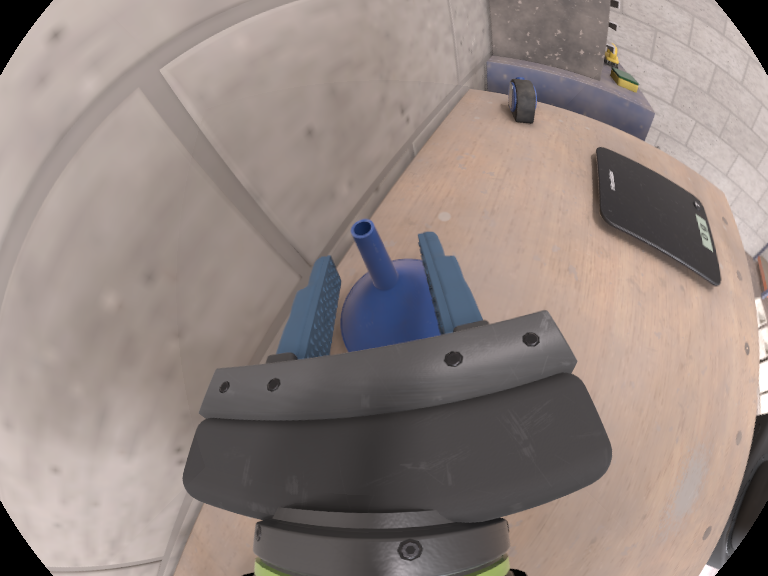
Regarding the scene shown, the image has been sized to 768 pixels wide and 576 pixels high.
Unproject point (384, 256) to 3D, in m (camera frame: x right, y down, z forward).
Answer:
(0.000, -0.017, 0.143)

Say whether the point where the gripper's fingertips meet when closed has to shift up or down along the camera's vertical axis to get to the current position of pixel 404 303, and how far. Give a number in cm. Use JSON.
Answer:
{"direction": "down", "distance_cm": 2.8}

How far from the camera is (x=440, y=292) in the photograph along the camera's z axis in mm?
102

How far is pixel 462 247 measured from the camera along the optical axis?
25.4 cm

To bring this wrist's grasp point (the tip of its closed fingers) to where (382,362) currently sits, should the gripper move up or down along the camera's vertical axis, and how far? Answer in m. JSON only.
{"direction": "down", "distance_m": 0.037}

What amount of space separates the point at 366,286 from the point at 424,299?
0.042 m

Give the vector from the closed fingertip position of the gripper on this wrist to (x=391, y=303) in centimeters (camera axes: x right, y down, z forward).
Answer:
(0.9, 2.8, 1.9)

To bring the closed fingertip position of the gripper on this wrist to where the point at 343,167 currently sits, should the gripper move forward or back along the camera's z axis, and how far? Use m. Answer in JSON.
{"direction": "forward", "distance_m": 0.080}

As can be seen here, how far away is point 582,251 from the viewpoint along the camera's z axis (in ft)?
0.721

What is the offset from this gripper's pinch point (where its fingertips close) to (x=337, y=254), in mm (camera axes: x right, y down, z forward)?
(-46, -19, 127)

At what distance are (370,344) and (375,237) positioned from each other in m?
0.097

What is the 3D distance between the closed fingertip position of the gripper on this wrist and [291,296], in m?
0.125

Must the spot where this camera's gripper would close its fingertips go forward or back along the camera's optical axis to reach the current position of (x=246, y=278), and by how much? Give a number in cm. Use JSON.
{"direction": "forward", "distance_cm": 3.3}

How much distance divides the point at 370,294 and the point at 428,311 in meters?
0.043

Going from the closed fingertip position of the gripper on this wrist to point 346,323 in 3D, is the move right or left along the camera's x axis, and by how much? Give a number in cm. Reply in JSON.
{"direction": "left", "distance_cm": 2.8}

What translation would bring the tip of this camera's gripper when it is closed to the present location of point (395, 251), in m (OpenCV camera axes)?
(0.016, -0.020, 0.116)

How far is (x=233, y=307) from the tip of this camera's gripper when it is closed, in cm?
12.2

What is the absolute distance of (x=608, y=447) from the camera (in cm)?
3.2

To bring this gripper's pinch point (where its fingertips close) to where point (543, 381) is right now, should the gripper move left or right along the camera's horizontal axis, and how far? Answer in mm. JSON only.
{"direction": "right", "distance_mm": 40}

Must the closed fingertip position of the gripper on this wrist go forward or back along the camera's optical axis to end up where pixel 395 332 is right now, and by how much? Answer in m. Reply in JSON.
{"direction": "forward", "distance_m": 0.030}
